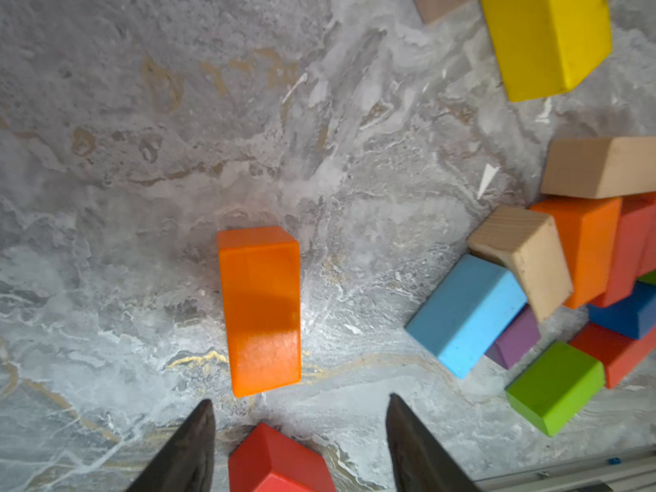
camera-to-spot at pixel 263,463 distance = 13.2 centimeters
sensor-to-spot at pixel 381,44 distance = 12.2 centimeters
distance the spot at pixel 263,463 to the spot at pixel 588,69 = 22.7 centimeters
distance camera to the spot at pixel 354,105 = 12.4 centimeters
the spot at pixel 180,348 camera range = 11.9 centimeters
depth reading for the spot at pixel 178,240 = 10.8 centimeters
